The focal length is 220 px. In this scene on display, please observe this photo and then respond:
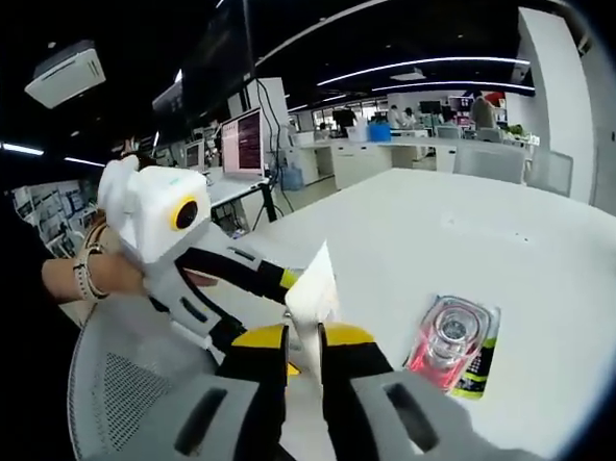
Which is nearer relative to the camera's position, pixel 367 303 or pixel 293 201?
pixel 367 303

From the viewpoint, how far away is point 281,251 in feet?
1.72

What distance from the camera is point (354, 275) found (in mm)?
397

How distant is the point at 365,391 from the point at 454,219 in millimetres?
597

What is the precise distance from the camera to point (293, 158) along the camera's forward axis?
3.75 meters

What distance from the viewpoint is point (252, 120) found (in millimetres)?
631

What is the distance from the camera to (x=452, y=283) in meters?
0.31

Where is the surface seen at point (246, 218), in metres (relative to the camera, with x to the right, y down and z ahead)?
(-0.624, -0.126, 2.170)

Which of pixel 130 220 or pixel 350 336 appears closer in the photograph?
pixel 350 336

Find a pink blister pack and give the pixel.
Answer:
[454,344]

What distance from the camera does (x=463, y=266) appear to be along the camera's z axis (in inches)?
13.27

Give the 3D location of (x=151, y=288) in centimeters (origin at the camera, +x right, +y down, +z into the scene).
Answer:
(-11.6, 4.5, 13.0)

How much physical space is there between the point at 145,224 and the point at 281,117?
15.848 ft

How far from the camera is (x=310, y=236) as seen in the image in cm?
57.0

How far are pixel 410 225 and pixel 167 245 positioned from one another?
0.54 metres

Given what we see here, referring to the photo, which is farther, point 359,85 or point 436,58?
point 359,85

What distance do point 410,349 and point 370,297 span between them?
120 millimetres

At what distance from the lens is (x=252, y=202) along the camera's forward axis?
2267 mm
